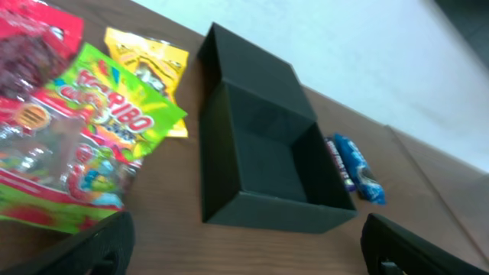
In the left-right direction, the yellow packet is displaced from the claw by 13 centimeters left.
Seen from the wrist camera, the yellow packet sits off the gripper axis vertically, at 2 centimeters up.
